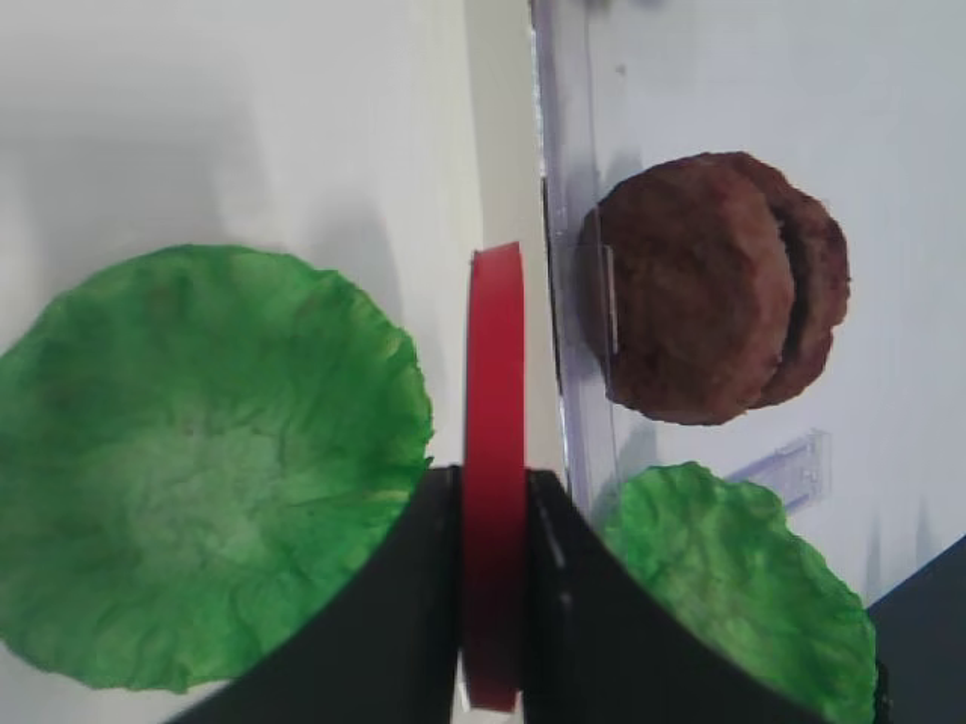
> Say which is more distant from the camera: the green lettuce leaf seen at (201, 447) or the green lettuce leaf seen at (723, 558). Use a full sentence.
As for the green lettuce leaf seen at (201, 447) and the green lettuce leaf seen at (723, 558), the farther away is the green lettuce leaf seen at (723, 558).
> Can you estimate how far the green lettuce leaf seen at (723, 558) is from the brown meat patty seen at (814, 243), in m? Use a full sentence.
Measured in 3D, the distance from the brown meat patty seen at (814, 243) to the green lettuce leaf seen at (723, 558) is 0.127 m.
